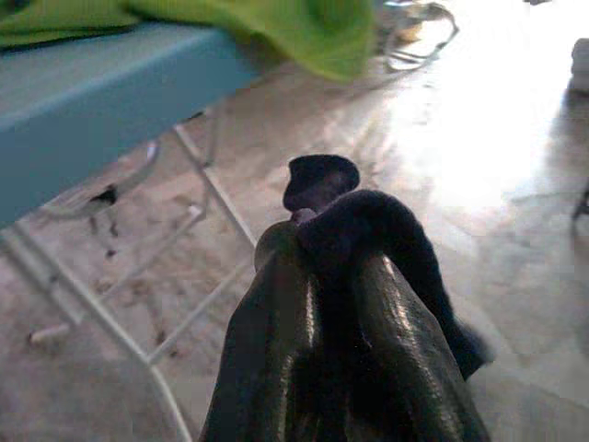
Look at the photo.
- viewer distance to pixel (160,37) (mm): 215
- viewer distance to pixel (522,364) (mm): 837
- viewer distance to pixel (296,175) (mm): 104
